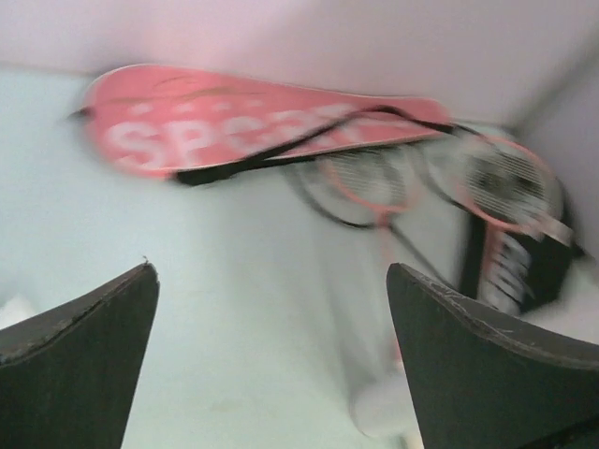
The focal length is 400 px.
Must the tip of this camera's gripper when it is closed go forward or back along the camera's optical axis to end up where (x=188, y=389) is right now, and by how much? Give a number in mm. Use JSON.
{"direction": "forward", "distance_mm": 310}

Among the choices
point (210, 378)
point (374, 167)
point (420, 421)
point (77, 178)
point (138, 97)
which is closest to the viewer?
point (420, 421)

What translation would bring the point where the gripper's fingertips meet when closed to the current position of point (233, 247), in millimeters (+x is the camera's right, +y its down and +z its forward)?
(-84, 15, 426)

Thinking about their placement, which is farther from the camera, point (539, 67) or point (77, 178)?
point (539, 67)

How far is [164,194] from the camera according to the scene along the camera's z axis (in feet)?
1.92

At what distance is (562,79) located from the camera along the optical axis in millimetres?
904

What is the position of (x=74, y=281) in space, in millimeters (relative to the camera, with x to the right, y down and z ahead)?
(-280, 70, 480)

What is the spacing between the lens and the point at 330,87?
32.13 inches

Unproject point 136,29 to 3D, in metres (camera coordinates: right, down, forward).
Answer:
(-0.265, -0.316, 0.632)

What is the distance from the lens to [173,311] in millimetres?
500

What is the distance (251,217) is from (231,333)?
0.18m

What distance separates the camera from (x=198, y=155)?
61.7 cm

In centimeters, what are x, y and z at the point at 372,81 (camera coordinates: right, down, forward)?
(14.5, -28.9, 82.4)

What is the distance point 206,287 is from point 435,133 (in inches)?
22.27

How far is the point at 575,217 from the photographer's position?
841 mm

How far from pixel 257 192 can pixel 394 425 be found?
376 millimetres

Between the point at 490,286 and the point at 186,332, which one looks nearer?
the point at 186,332

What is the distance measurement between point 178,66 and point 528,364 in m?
0.75

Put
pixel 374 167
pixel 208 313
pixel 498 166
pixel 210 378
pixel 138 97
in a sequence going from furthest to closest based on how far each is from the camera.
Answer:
1. pixel 498 166
2. pixel 374 167
3. pixel 138 97
4. pixel 208 313
5. pixel 210 378

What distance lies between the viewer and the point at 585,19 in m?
0.79

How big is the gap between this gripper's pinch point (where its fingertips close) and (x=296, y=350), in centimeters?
40.4

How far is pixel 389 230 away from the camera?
0.68 m

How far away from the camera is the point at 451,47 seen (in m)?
0.79

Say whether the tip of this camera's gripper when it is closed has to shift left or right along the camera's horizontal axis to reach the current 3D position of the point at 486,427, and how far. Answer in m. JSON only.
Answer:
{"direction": "right", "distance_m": 0.049}

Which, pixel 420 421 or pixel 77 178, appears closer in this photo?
pixel 420 421

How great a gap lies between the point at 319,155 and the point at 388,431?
17.10 inches

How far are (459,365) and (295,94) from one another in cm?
74.1
